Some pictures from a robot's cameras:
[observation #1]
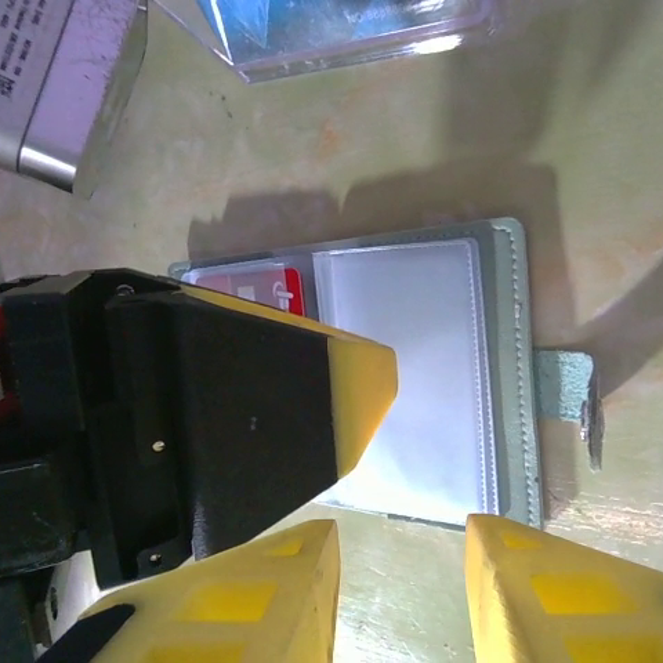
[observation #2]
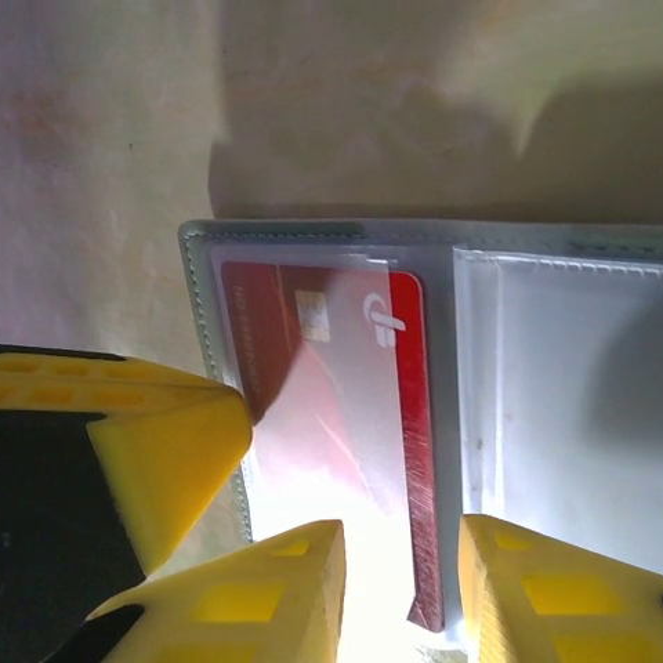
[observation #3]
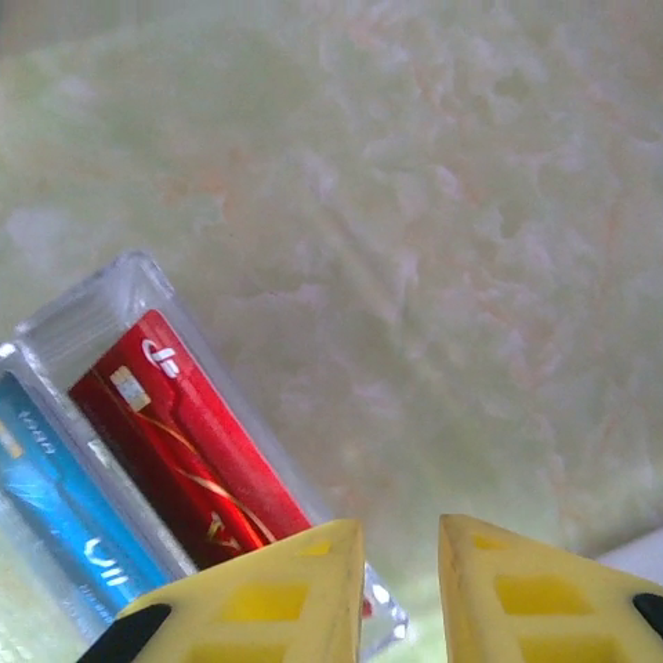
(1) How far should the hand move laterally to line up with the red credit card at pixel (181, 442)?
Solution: With respect to the gripper tips, the lateral displacement of the red credit card at pixel (181, 442) is 0.052 meters to the left.
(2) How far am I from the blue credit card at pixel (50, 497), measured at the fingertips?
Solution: The blue credit card at pixel (50, 497) lies roughly 0.099 meters from the fingertips.
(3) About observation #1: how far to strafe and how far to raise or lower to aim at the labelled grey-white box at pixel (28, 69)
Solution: Centering the claw on the labelled grey-white box at pixel (28, 69) means moving it 0.070 meters to the left and 0.075 meters up.
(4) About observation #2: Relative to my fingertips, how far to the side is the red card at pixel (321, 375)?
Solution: The lateral offset of the red card at pixel (321, 375) from the gripper fingertips is 0.017 meters to the left.
